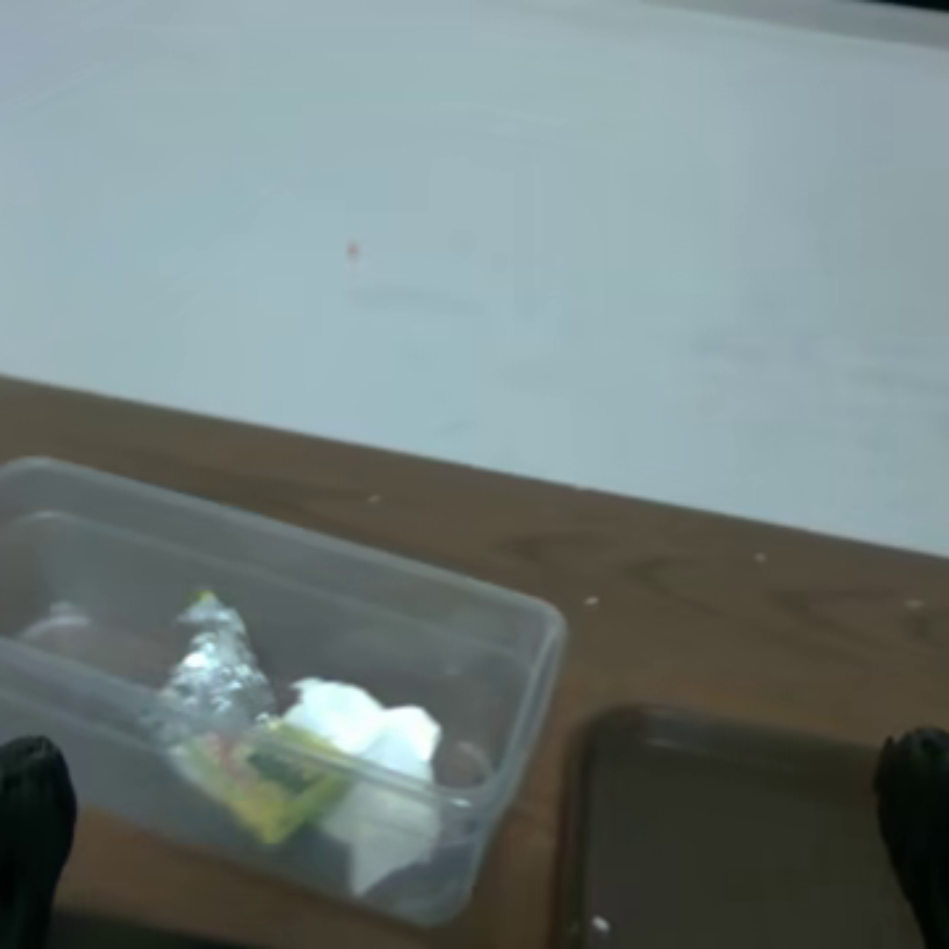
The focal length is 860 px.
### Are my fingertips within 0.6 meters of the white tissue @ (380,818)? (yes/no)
Yes.

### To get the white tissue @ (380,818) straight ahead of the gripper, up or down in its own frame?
Down.

